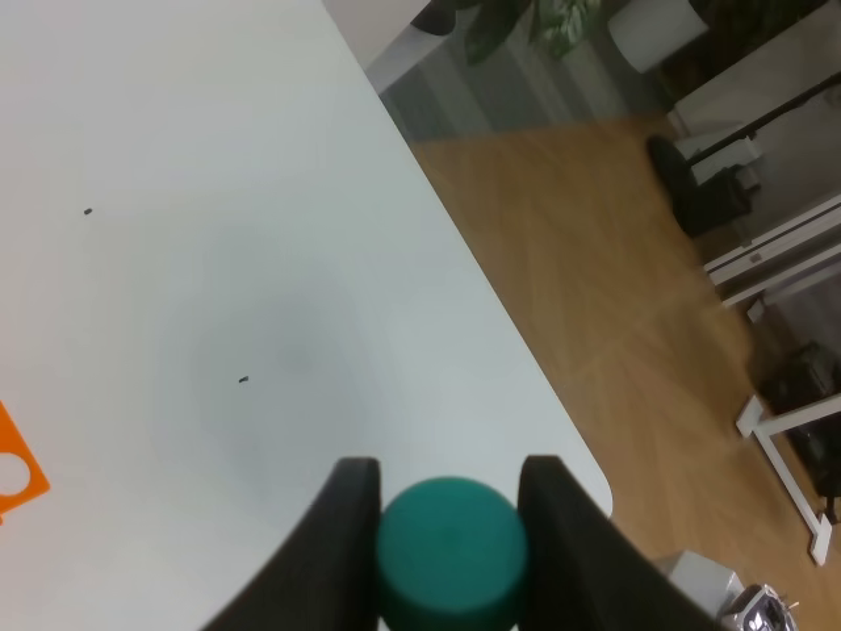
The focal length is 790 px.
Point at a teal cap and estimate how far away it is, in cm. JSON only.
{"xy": [450, 554], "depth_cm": 10.3}
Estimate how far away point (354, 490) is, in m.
0.107
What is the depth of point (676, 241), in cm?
375.4
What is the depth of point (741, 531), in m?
2.894
